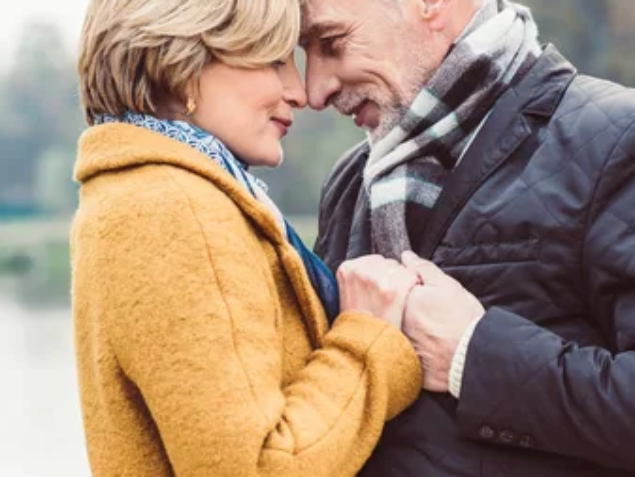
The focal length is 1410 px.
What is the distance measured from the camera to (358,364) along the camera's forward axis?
1811 millimetres

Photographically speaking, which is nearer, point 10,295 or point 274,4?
point 274,4

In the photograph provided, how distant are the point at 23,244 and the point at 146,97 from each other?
51330 mm

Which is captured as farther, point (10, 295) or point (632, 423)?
point (10, 295)

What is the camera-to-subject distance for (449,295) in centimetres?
191

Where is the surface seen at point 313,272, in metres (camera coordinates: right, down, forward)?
(-0.01, 0.05, 1.95)

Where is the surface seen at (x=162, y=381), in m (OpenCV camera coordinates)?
(-0.18, 0.17, 1.65)

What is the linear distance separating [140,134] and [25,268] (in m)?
49.9

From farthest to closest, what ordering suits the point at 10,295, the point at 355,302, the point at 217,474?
the point at 10,295, the point at 355,302, the point at 217,474

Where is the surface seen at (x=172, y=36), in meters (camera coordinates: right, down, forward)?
(-0.18, -0.26, 1.77)

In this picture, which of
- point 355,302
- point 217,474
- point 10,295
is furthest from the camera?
point 10,295

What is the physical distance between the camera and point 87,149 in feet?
5.92

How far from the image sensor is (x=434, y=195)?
80.2 inches

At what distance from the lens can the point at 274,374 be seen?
1703 mm

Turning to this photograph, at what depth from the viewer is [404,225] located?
6.72 feet

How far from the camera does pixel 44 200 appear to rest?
72302 millimetres

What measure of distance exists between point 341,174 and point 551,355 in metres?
0.69

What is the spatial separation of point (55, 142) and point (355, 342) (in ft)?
232

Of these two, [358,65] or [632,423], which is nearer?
[632,423]

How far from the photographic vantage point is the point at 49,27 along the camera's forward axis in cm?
7574

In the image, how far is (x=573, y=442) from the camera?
1825 mm

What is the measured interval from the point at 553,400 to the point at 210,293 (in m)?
0.48

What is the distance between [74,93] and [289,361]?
53cm
